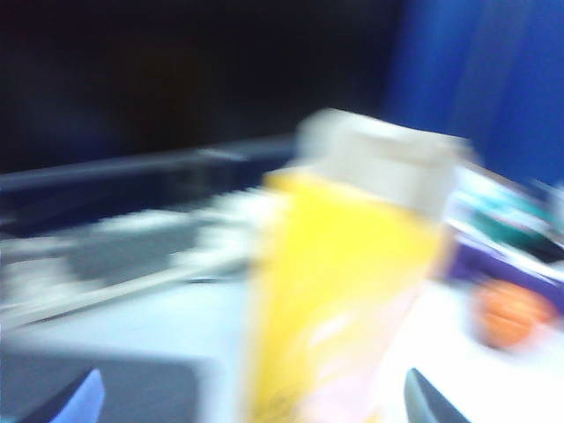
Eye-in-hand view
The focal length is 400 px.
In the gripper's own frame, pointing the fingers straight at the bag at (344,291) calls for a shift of 1.6 inches to the right and 2.8 inches down.
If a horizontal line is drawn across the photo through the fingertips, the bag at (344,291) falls above it.
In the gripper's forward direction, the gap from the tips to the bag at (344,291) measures 4.5 inches.
